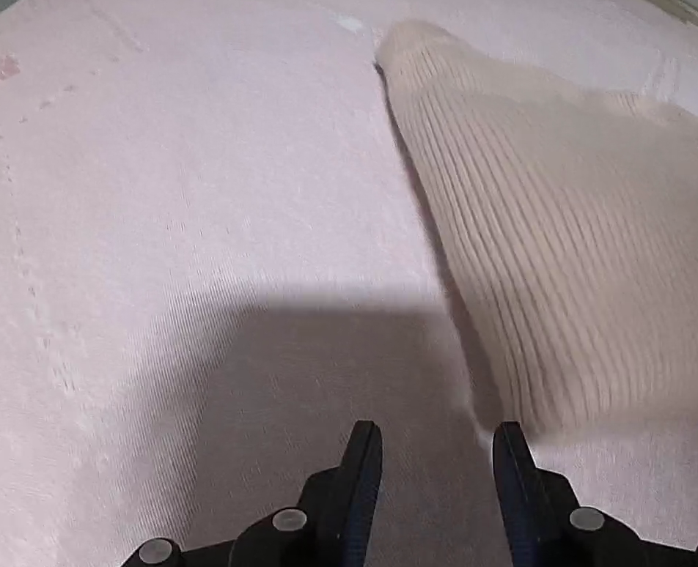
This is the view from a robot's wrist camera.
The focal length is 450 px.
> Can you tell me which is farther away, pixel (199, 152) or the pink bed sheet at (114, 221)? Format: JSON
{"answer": "pixel (199, 152)"}
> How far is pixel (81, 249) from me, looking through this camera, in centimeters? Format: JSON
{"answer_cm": 20.7}
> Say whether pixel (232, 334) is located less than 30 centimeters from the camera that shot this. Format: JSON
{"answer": true}
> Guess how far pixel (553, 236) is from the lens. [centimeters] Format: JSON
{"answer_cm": 16.1}
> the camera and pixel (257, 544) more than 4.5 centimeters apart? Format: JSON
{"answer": true}
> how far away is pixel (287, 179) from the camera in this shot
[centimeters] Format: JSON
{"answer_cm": 23.6}
